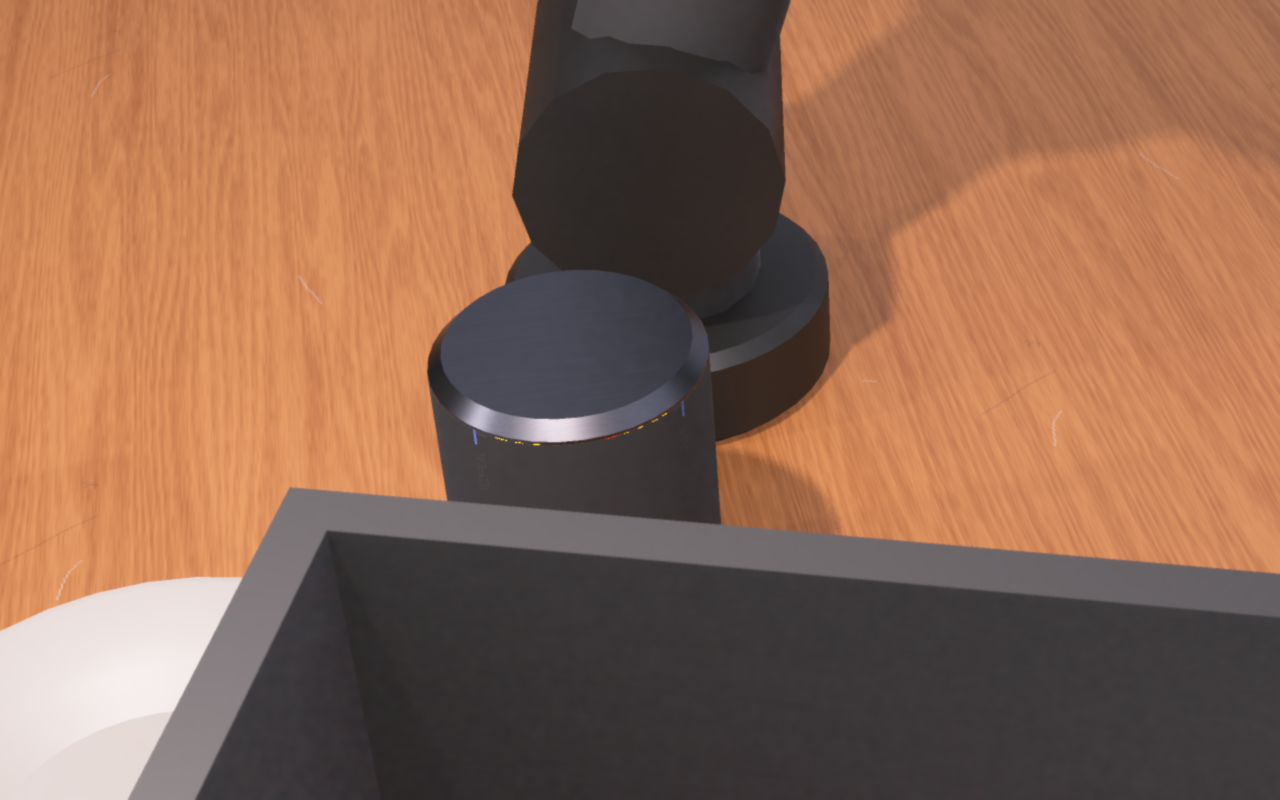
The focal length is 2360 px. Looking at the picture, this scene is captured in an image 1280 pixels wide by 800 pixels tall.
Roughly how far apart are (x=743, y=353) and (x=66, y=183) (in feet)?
1.036

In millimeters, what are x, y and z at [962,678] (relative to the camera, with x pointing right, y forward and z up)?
(52, 379, -45)

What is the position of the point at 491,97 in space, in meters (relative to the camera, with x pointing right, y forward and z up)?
(-0.059, 0.940, 0.120)

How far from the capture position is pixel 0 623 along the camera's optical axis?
2.331ft

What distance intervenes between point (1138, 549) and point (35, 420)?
363 millimetres

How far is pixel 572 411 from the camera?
592 mm

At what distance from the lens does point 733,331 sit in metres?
0.742

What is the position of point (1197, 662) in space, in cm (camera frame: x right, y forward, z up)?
(8.6, 36.6, -4.1)

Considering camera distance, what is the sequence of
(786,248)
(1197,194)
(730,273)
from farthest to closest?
1. (1197,194)
2. (786,248)
3. (730,273)

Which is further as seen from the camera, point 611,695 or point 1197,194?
point 1197,194

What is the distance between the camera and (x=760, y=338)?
2.425 ft

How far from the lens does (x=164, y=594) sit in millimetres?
684

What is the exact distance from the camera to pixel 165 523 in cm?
74.2

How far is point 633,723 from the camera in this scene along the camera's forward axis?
402mm

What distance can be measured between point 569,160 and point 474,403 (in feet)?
0.404

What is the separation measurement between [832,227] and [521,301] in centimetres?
24.1

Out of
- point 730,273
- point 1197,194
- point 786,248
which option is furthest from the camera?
point 1197,194

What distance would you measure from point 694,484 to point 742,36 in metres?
0.147

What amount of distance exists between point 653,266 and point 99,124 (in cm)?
32.4

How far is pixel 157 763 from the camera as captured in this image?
35.0cm

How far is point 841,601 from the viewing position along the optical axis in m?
0.375

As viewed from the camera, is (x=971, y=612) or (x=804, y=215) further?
(x=804, y=215)

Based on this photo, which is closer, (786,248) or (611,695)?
(611,695)
